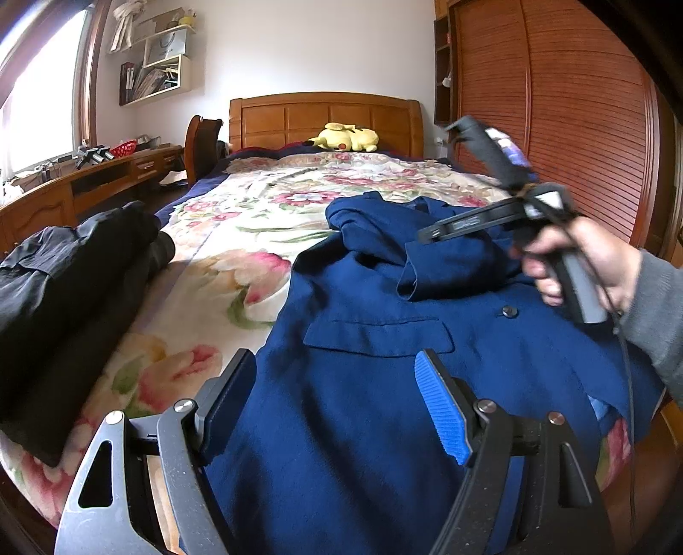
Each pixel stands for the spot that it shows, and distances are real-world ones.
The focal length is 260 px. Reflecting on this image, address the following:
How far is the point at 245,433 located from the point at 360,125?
191.8cm

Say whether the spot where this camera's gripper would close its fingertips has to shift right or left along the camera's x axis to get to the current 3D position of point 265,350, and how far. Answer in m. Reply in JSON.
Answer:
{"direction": "left", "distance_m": 0.051}

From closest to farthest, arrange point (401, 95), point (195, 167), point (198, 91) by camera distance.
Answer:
point (195, 167)
point (198, 91)
point (401, 95)

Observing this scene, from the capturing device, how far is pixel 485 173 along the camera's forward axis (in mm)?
1227

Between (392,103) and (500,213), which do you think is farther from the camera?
(392,103)

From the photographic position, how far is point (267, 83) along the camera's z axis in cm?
141.2

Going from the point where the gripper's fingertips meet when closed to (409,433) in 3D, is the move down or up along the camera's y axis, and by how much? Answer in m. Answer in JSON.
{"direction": "down", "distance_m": 0.048}

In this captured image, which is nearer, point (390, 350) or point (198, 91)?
point (390, 350)

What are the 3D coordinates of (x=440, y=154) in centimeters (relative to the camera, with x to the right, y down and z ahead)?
(85.2, -106.9, 181.4)

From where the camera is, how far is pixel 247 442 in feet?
0.38

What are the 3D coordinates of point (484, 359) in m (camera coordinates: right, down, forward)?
(0.122, 0.059, 0.184)

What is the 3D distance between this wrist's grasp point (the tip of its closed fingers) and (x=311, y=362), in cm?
6.1

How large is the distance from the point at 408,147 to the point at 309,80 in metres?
0.89

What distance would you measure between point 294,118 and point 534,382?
6.177 feet

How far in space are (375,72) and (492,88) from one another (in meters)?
0.92

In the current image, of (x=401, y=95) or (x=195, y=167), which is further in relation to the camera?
(x=401, y=95)

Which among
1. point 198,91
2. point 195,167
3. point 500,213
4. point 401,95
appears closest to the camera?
point 500,213

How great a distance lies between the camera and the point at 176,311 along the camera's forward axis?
0.26 metres

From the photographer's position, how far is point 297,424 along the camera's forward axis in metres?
0.13

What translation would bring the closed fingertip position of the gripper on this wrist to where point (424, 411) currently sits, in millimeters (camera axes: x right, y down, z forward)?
(56, 42, 13)

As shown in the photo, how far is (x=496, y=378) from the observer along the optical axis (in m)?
0.16

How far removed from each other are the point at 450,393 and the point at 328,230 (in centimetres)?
40.7

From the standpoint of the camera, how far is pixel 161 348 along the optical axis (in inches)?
7.98

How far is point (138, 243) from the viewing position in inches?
9.59

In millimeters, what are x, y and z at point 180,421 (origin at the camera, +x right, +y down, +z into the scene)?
(-49, 42, 64)

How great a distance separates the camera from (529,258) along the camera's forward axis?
218mm

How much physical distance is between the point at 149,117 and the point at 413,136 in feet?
6.71
